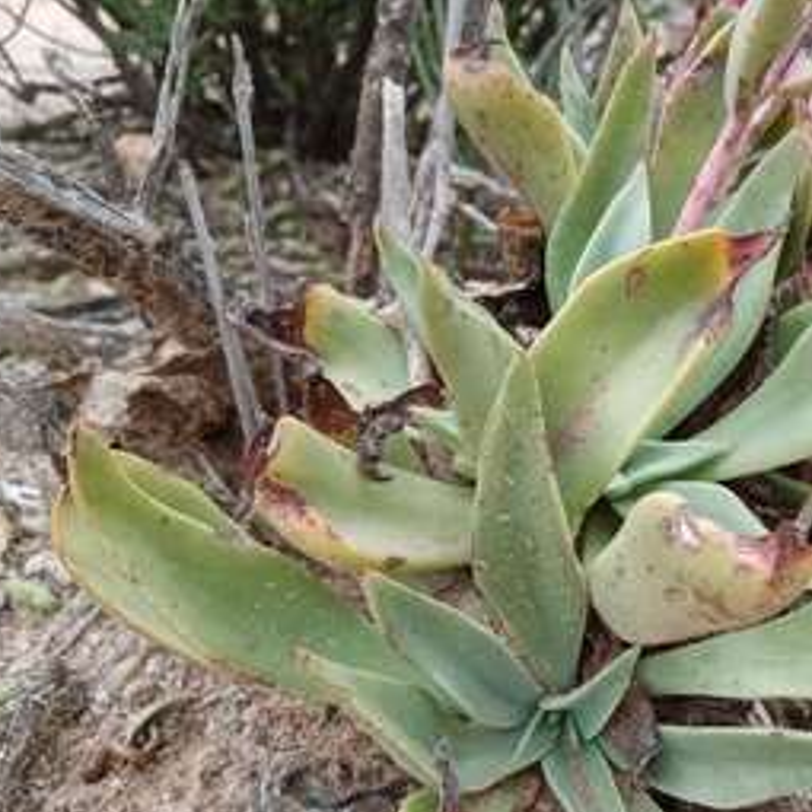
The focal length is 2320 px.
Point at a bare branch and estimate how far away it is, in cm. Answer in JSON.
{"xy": [256, 208], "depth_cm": 64.0}
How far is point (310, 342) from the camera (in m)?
0.638
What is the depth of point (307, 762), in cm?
63.1
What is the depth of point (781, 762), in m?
0.577
